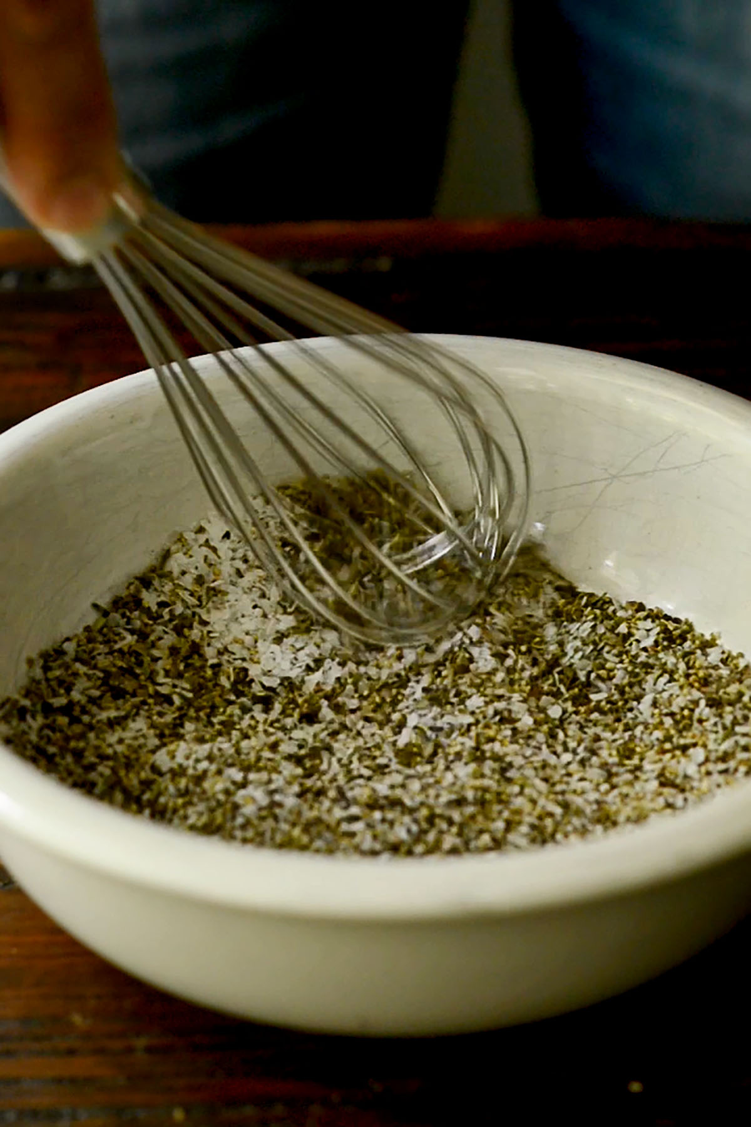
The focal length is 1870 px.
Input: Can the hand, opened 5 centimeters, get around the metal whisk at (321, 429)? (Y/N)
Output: N.
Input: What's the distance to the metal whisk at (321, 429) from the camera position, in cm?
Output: 47.3 centimeters.
